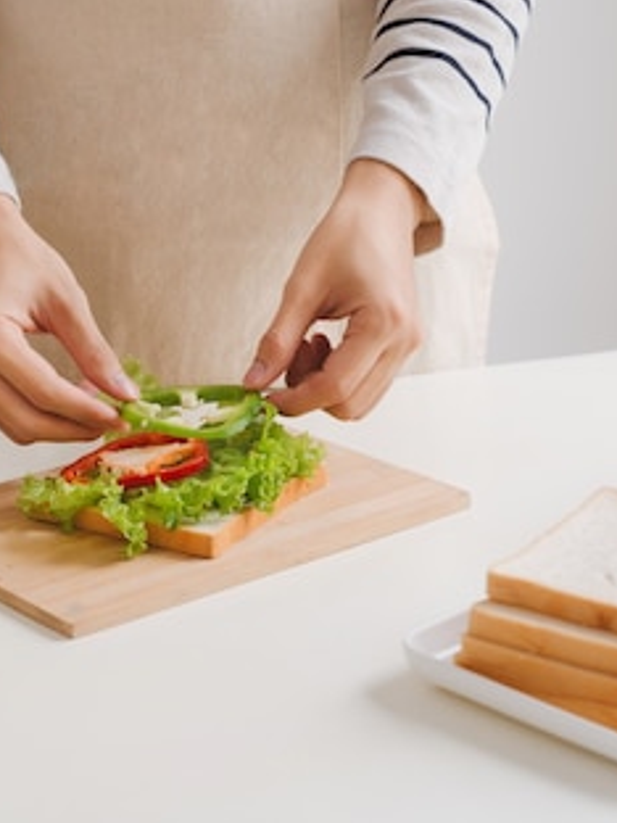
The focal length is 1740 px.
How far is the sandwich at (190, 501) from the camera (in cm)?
125.5
